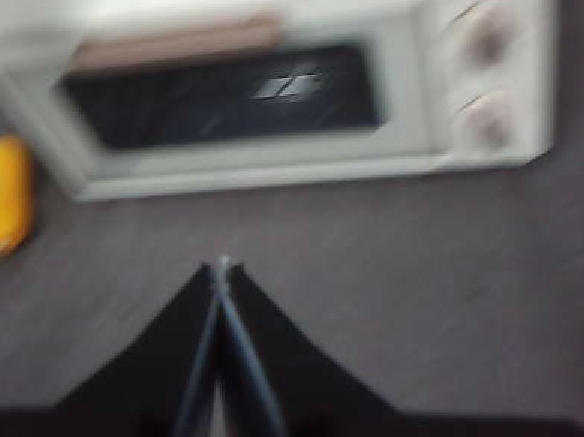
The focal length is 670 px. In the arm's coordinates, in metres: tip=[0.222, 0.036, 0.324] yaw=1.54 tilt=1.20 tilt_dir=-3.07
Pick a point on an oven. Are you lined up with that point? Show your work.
Oven: at (274, 47)
Spot straight below the gripper: below the image
Error right in the image ≈ -0.001 m
Error up in the image ≈ 0.247 m
Image right, in the arm's axes = (cos(yaw), sin(yaw)) = (cos(1.54), sin(1.54)) = (0.031, 1.000)
Image up, in the arm's axes = (-sin(yaw), cos(yaw)) = (-1.000, 0.031)
Move = error right · image right + error up · image up = -0.001 · (0.031, 1.000) + 0.247 · (-1.000, 0.031) = (-0.247, 0.007) m
Goal = tip + move = (0.222, 0.036) + (-0.247, 0.007) = (-0.025, 0.043) m
Length of the move = √((-0.247)² + 0.007²) = 0.247 m
Lined up (within 0.02 m)? 0.247 ≥ 0.02, so no
